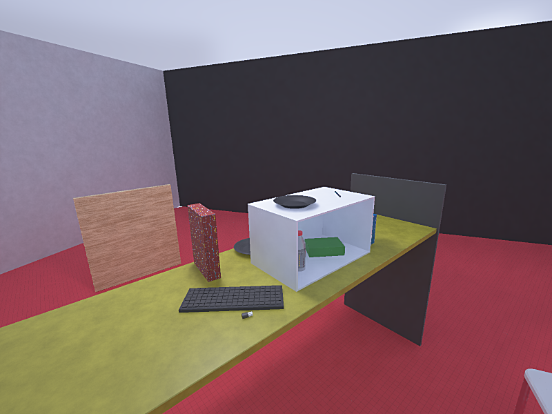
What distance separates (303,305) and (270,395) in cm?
94.9

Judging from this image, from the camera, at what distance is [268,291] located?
1.00 m

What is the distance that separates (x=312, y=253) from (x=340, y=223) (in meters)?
0.27

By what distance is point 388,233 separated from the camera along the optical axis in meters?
1.55

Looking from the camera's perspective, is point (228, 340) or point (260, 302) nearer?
point (228, 340)

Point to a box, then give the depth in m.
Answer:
(204, 241), 1.046 m

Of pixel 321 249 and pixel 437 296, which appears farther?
pixel 437 296

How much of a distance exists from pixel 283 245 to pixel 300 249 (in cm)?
12.3

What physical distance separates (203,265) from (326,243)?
583mm

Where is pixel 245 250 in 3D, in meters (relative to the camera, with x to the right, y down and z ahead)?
(-0.157, 0.221, 1.372)

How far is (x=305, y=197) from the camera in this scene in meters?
1.19

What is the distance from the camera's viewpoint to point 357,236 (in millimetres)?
1358

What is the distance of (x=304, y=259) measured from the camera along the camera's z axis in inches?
45.06

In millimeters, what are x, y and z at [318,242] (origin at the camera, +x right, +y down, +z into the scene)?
(209, 175, 1321)

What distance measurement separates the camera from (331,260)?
1238mm

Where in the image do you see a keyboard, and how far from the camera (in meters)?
[232,299], 0.959 meters

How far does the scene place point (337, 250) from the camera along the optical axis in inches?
50.06

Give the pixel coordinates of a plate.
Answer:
(294,201)

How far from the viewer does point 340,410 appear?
1437 mm

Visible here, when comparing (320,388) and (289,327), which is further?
(320,388)
